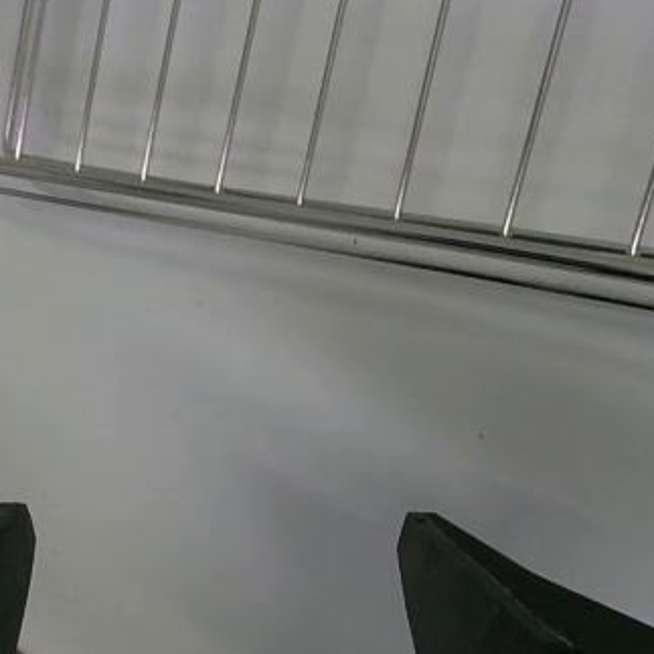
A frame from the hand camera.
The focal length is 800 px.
1. L/R offset to the rack at pixel (162, 154) from the tips in inches?
left by 0.7 inches
2. Determine if the end effector, advanced 9 inches along its pointing direction, would still be short of the rack at pixel (162, 154). Answer yes or no.
no
